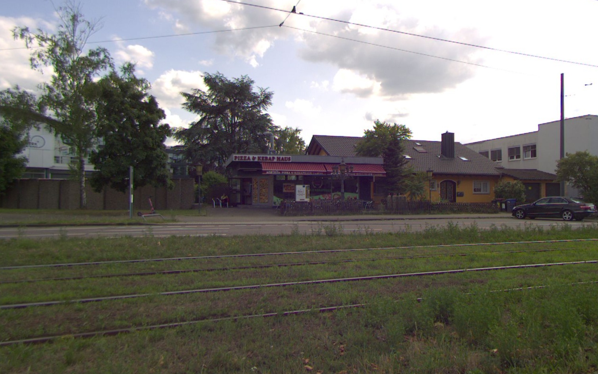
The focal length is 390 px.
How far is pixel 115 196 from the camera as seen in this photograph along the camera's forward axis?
31364 mm

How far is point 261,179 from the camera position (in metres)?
31.2

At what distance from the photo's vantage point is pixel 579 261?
7631 mm

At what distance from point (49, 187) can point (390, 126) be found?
91.3 ft

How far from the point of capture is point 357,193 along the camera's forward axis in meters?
31.8

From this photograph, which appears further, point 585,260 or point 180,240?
point 180,240

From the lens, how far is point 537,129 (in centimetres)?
4363

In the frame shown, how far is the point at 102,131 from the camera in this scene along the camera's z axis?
24.9m

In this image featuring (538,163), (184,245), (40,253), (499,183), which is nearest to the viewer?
(40,253)

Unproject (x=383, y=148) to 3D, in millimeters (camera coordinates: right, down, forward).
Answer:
(6831, -2973, 31120)

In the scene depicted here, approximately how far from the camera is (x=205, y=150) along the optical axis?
174 feet

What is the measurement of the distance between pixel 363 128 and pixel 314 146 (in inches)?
450

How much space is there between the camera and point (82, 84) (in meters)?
29.9

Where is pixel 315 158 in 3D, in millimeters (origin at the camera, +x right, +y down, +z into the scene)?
(1341, -2094, 30009)

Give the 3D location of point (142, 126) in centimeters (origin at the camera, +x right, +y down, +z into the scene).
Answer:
(-994, -376, 2606)

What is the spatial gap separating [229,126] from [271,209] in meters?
34.9

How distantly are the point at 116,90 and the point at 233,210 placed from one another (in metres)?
10.2

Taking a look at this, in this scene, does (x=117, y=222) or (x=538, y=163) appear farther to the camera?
(x=538, y=163)

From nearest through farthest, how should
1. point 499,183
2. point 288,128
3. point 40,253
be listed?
point 40,253
point 499,183
point 288,128

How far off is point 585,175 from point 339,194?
58.2 feet

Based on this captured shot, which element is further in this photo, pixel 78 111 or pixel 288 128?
pixel 288 128

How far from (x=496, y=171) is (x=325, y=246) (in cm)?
3329

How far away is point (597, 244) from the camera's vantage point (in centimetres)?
981
